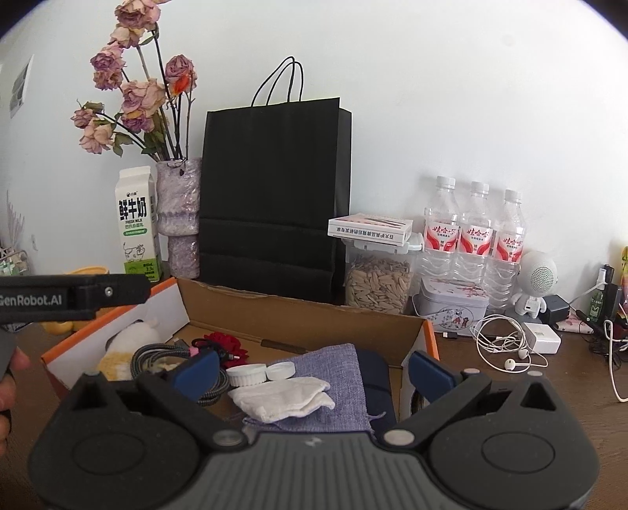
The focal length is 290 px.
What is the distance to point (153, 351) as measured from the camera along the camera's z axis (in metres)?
0.24

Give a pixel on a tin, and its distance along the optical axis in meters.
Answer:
(451, 304), 0.390 meters

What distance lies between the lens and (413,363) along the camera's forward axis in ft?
0.39

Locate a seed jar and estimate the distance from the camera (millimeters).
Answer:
(379,282), 429 millimeters

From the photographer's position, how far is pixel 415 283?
0.46 metres

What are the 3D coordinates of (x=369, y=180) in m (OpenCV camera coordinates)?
(0.097, -0.185, 0.497)

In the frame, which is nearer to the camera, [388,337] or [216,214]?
[388,337]

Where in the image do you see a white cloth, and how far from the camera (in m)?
(283, 396), 0.204 m

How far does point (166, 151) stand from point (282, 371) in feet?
1.53

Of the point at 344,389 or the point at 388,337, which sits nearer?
the point at 344,389

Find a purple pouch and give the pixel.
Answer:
(330, 376)

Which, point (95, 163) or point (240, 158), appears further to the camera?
point (95, 163)

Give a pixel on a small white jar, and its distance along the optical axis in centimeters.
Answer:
(245, 374), 26.2 centimeters

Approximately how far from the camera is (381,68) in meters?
0.41

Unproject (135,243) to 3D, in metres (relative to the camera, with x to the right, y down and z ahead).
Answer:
(-0.355, -0.080, 0.495)

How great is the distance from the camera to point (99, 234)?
75.8cm

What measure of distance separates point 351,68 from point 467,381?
1.808 feet

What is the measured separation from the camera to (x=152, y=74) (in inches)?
20.48

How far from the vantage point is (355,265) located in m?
0.44

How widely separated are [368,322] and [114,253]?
0.83m

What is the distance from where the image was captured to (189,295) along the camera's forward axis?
14.77 inches

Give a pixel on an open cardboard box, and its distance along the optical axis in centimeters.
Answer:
(306,310), 33.1 centimeters

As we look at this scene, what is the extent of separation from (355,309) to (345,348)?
44mm
